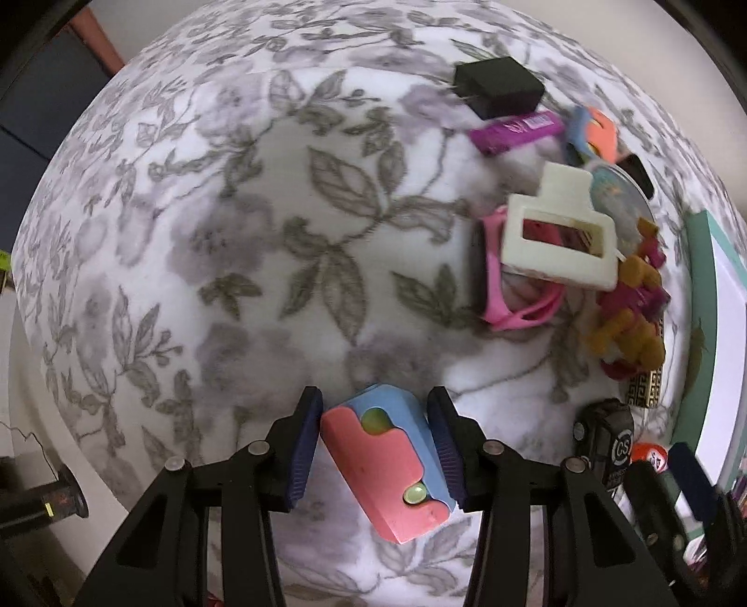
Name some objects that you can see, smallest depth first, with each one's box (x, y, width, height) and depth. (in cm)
blue and orange object: [321, 384, 134, 160]; 10.5 cm
pink plastic frame: [481, 205, 84, 126]; 11.4 cm
purple packet: [469, 111, 96, 45]; 13.1 cm

